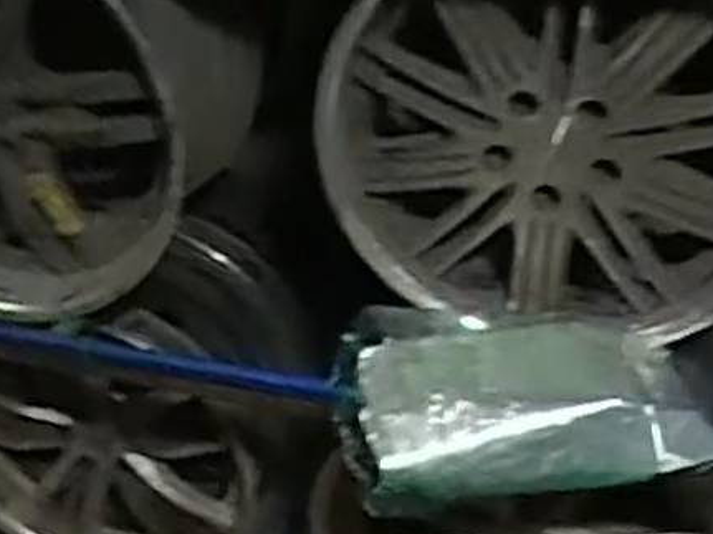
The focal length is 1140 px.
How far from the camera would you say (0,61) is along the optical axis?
1313 millimetres

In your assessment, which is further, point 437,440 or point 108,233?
point 108,233

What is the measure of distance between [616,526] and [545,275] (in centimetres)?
35.7

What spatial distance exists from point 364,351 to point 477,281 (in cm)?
21.5

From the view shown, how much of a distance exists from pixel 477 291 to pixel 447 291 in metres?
0.04

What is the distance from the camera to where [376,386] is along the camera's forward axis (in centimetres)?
120.9

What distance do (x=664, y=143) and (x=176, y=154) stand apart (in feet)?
1.70

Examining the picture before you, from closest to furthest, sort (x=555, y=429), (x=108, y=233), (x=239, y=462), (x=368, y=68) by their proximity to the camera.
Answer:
(x=555, y=429) < (x=368, y=68) < (x=108, y=233) < (x=239, y=462)

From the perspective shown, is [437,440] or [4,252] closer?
[437,440]

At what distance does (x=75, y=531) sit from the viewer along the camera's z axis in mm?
1895

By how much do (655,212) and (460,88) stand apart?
0.831 ft

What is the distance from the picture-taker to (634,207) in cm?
127.2

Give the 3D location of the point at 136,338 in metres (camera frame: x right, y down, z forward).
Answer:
(-0.321, 0.104, 1.637)

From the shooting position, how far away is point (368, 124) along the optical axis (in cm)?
129.9

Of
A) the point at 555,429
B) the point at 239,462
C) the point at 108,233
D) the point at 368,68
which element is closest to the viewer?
the point at 555,429

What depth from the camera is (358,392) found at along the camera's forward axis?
48.07 inches

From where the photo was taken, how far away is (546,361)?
4.008ft

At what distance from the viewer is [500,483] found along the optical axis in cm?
115.5

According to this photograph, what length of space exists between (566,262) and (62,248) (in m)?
0.64

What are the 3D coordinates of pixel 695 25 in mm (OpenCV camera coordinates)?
(305, -219, 1061)

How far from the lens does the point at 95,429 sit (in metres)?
1.79

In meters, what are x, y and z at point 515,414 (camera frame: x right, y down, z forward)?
(0.156, 0.145, 1.148)

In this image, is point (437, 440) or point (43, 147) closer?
point (437, 440)
